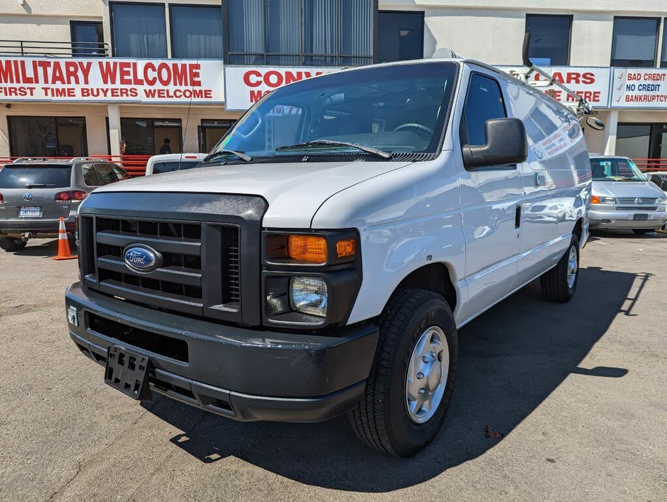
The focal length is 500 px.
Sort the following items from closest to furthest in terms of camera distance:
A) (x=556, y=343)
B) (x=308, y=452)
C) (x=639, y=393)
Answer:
(x=308, y=452) → (x=639, y=393) → (x=556, y=343)

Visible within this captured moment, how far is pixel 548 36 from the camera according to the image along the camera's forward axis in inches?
709

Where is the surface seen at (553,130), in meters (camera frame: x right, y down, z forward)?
(2.12, -1.16, 4.87)

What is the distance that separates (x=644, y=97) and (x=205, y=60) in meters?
14.3

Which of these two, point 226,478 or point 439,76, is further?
point 439,76

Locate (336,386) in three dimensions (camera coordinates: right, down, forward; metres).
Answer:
(0.01, 0.55, 2.05)

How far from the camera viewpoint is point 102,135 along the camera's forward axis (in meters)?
17.4

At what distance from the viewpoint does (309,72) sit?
15.0m

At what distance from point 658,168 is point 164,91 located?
57.3 ft

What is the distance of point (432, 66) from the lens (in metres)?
3.21

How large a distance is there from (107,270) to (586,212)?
213 inches

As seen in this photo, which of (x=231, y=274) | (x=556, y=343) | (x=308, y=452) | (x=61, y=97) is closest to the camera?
(x=231, y=274)

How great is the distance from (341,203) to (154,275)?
0.97m

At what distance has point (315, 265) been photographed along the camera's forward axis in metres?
2.01

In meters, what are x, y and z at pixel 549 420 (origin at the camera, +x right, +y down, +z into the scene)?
(1.29, 1.01, 3.02)

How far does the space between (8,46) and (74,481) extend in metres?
18.7

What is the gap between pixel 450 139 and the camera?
2.84 meters

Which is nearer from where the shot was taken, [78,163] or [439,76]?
[439,76]

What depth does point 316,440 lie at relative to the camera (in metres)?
2.83

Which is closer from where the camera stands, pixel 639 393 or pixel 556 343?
pixel 639 393

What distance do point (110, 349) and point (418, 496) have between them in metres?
1.64

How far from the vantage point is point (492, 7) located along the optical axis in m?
17.2

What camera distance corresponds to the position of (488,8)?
1723 cm
